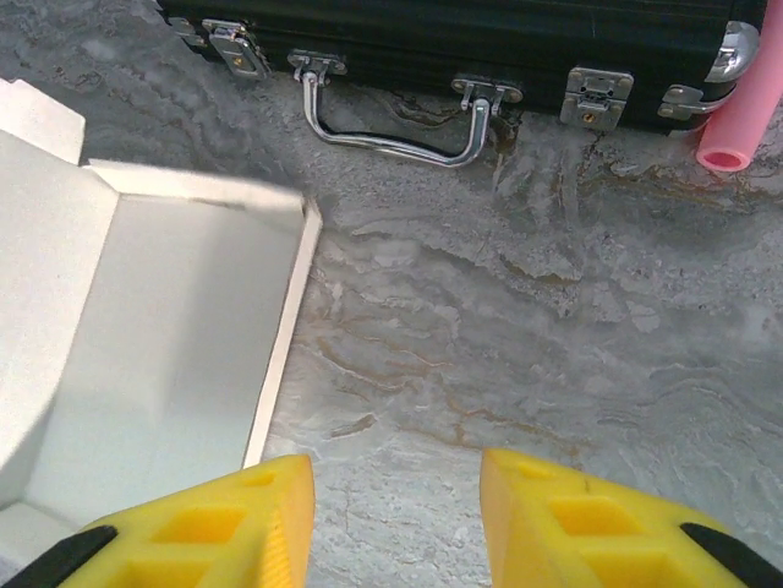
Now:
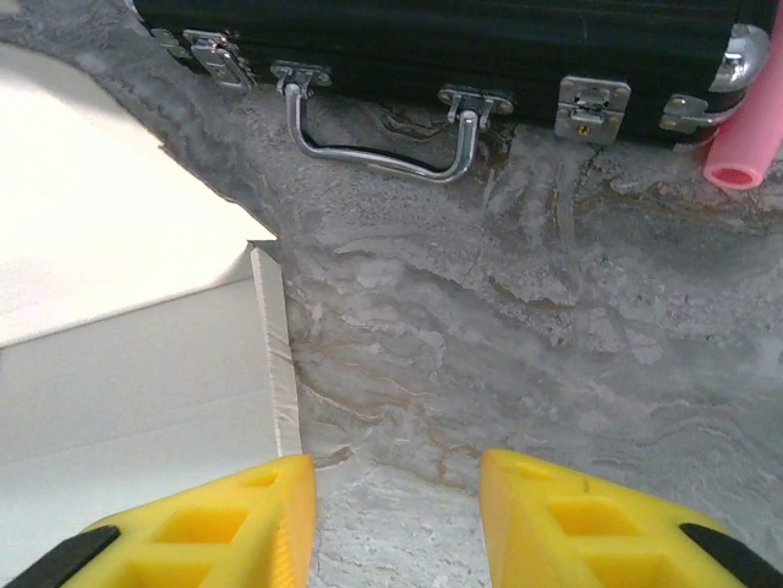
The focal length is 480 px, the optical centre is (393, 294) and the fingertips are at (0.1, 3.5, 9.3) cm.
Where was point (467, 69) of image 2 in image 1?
[479, 59]
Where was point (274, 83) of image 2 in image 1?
[290, 72]
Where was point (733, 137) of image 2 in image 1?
[724, 124]
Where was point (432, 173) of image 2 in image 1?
[444, 157]
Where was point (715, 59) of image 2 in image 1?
[711, 52]
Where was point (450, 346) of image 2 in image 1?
[465, 319]
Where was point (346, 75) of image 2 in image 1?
[361, 64]
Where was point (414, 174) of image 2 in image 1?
[426, 159]
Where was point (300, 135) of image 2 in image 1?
[316, 121]
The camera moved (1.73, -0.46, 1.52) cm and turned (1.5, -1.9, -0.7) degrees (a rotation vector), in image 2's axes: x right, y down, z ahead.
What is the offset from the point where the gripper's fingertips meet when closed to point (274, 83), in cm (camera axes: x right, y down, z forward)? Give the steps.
Match in image 1: (290, 72)
Lens distortion: small
With the camera's turn undone = (290, 72) rotated by (-1.5, 1.9, 0.7) degrees = (310, 87)
Disparity in x = 310 - 274 = 36 px
Pixels from centre = 310 - 393 = -83 px
Depth = (focal length * move right - pixels from centre * move ahead) / disparity = (480 * 1.73 - (-83) * 1.52) / 36 = (830.4 - (-126.16)) / 36 = 956.56 / 36 = 26.6 cm
Right of the camera = (x - centre x) * depth / focal length = (274 - 393) * 26.6 / 480 = -6.6 cm
Down from the camera = (y - centre y) * depth / focal length = (83 - 294) * 26.6 / 480 = -11.7 cm
From the fingertips = (right, down, depth) - fingertips = (-6.6, -11.7, 26.6) - (0.1, 3.5, 9.3) = (-6.7, -15.2, 17.3) cm
Is that point where the fingertips would close? no
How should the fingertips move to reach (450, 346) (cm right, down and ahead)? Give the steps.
Match in image 1: (465, 319)
Lens distortion: small
With the camera's turn undone = (465, 319) rotated by (-1.5, 1.9, 0.7) degrees = (481, 333)
Disparity in x = 481 - 450 = 31 px
Pixels from centre = 481 - 393 = 88 px
Depth = (focal length * move right - pixels from centre * move ahead) / disparity = (480 * 1.73 - 88 * 1.52) / 31 = (830.4 - 133.76) / 31 = 696.64 / 31 = 22.5 cm
Right of the camera = (x - centre x) * depth / focal length = (450 - 393) * 22.5 / 480 = 2.7 cm
Down from the camera = (y - centre y) * depth / focal length = (346 - 294) * 22.5 / 480 = 2.4 cm
From the fingertips = (right, down, depth) - fingertips = (2.7, 2.4, 22.5) - (0.1, 3.5, 9.3) = (2.6, -1.1, 13.2) cm
Is that point where the fingertips would close? no
